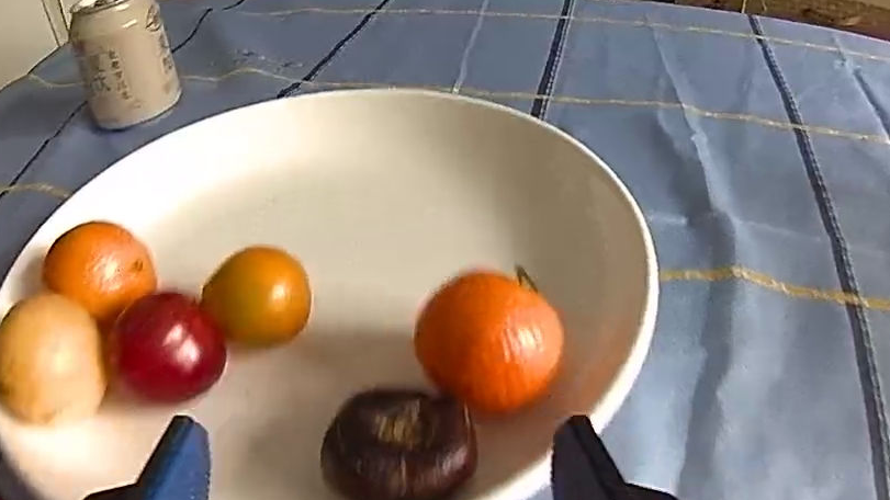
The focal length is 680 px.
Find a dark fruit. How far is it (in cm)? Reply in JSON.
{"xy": [398, 447], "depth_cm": 17.9}
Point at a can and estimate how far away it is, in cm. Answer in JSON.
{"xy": [122, 72], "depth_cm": 40.5}
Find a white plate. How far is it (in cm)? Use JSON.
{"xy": [345, 166], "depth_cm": 33.3}
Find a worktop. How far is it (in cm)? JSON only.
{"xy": [826, 199], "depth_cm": 29.2}
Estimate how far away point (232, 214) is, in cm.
32.2
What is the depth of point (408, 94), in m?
0.33
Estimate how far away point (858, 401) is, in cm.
19.9
